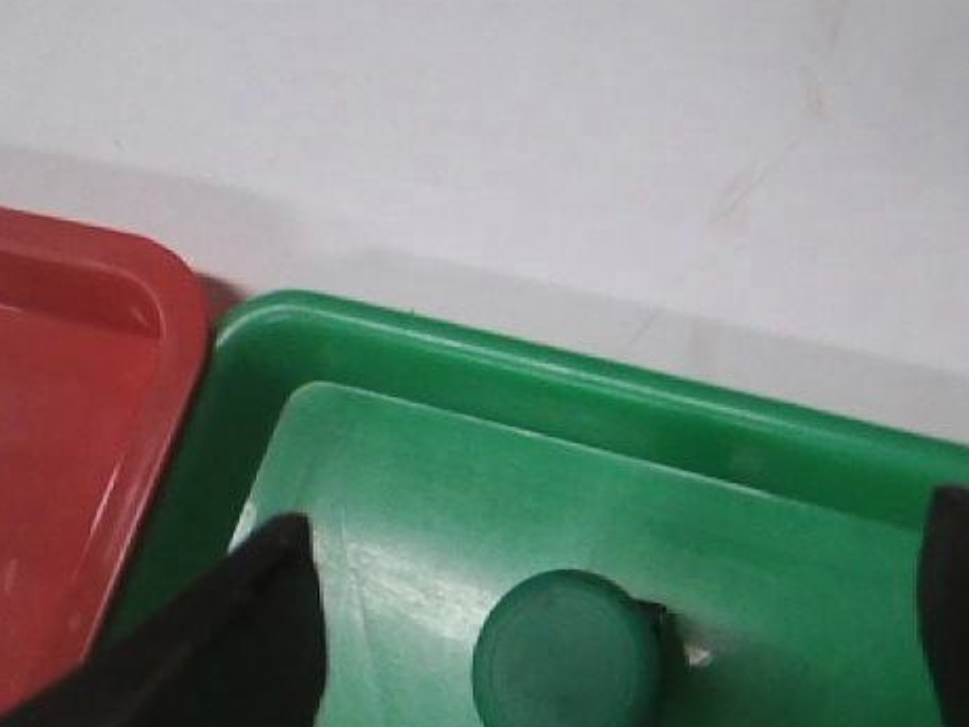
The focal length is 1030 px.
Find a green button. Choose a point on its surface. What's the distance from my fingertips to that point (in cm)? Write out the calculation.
Where the fingertips would meet: pixel (635, 581), depth ≈ 11.7 cm
Green button: pixel (566, 662), depth ≈ 21.0 cm
Ahead = object depth − fingertip depth = 21.0 − 11.7 = 9.3 cm
Right of the fingertips ≈ -1.2 cm
Down from the fingertips ≈ 4.2 cm
Total distance = √(ahead² + right² + down²) = √(9.3² + (-1.2)² + 4.2²) = 10.3 cm
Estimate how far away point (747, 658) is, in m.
0.282
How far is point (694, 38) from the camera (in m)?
0.352
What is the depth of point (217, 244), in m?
0.341
